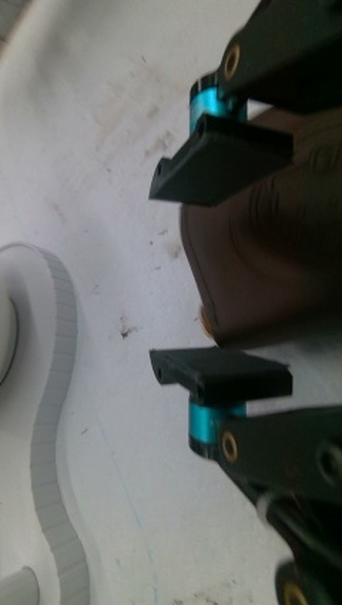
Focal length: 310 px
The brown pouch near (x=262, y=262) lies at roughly 10.6 cm from the camera.
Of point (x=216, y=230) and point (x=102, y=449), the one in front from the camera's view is point (x=216, y=230).
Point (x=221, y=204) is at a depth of 12.8 cm.
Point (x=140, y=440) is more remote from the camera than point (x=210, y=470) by 2.3 cm.
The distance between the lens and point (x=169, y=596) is 12.1 cm.
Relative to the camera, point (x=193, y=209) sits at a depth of 14.3 cm.
